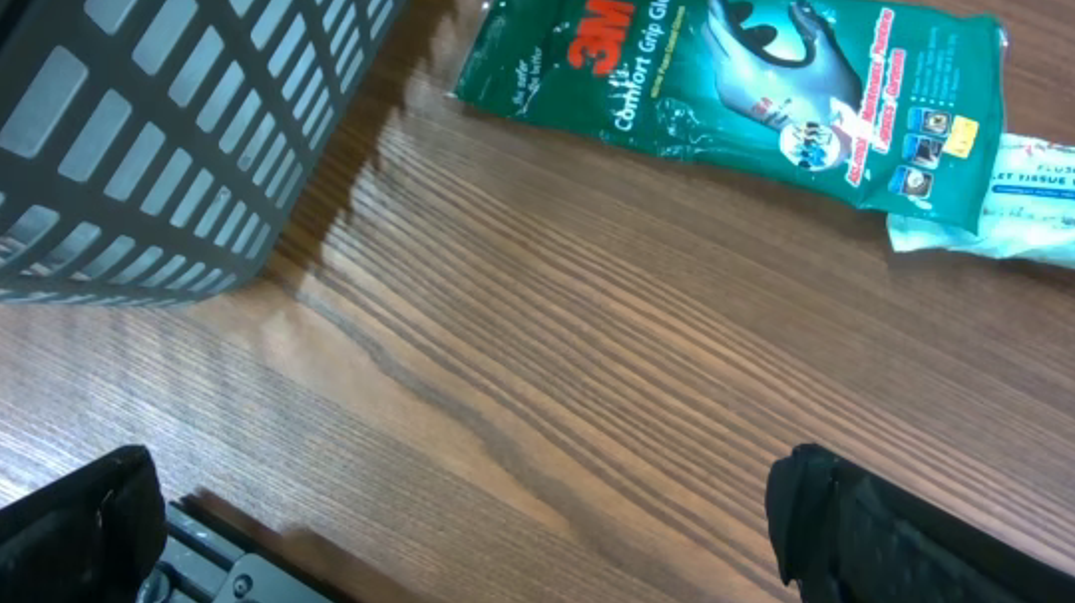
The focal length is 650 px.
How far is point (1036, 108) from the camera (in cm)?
39.3
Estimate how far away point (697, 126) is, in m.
0.37
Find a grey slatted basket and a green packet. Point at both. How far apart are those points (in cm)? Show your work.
Grey slatted basket: pixel (96, 184), depth: about 18.7 cm
Green packet: pixel (821, 90), depth: about 36.6 cm
Gap across the image: about 31.6 cm
Depth gap = 36.6 - 18.7 = 17.9 cm
Total distance = sqrt(gap across the image^2 + depth gap^2) = sqrt(31.6^2 + 17.9^2) = 36.3 cm
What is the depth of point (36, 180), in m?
0.16
